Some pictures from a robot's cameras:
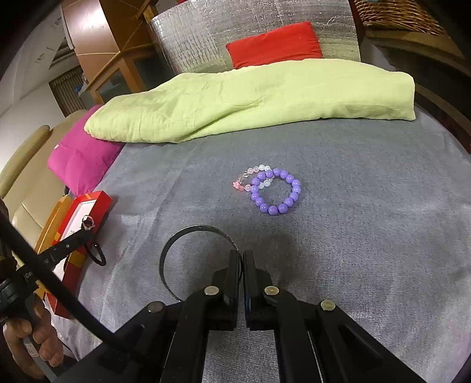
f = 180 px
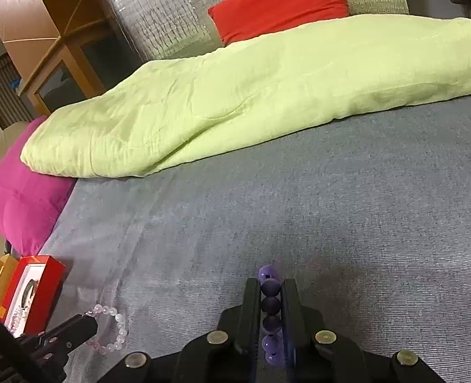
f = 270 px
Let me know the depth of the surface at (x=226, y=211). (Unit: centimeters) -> Approximately 26.7 cm.
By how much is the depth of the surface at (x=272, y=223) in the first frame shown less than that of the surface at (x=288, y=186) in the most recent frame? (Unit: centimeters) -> 7.8 cm.
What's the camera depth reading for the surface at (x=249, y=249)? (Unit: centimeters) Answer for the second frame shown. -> Approximately 21.6 cm.
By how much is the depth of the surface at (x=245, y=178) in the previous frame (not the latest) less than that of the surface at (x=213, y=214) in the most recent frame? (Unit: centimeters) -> 4.1 cm.
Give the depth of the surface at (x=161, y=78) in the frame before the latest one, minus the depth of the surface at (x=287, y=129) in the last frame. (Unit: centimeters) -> 45.4 cm.
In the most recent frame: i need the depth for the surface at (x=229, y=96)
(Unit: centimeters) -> Approximately 35.4 cm.
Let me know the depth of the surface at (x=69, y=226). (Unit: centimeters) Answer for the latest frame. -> Approximately 45.7 cm.
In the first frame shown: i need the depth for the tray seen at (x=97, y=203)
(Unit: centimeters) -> Approximately 26.5 cm.
